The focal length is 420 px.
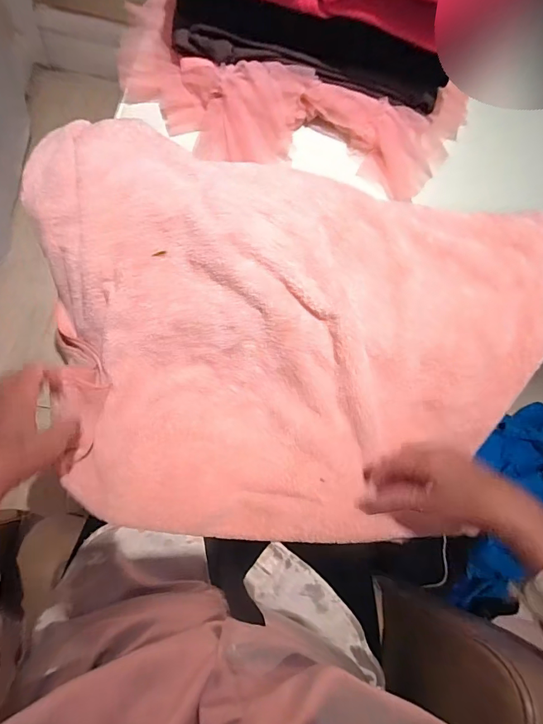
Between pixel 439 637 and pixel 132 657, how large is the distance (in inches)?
13.24

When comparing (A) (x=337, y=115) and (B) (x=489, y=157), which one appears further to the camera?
(B) (x=489, y=157)

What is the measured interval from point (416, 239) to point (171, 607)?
1.460ft

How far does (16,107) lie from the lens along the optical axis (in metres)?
0.987

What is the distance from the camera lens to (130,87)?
520mm

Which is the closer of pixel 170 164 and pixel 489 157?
pixel 170 164

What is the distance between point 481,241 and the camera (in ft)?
1.633

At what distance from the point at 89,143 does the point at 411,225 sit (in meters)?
0.342

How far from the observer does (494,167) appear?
25.75 inches

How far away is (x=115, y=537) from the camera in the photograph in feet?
1.326

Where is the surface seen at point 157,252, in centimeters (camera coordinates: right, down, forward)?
(-11.7, -10.6, 43.1)

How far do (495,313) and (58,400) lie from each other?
0.492 metres

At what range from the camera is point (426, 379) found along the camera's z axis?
1.670 feet

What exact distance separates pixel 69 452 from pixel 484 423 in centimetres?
49.5

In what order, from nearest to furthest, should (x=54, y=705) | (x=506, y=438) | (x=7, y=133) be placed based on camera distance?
(x=54, y=705)
(x=506, y=438)
(x=7, y=133)

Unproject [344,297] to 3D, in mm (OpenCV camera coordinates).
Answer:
(75, -63, 466)

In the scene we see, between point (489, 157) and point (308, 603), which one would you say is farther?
point (489, 157)

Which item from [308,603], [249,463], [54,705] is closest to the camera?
[54,705]

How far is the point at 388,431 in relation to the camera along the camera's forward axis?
50.9cm

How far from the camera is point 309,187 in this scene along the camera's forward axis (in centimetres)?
46.8

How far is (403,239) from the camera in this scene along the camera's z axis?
1.555ft

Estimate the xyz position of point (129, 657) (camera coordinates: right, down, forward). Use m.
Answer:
(-0.091, 0.191, 0.237)

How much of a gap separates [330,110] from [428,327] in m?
0.279
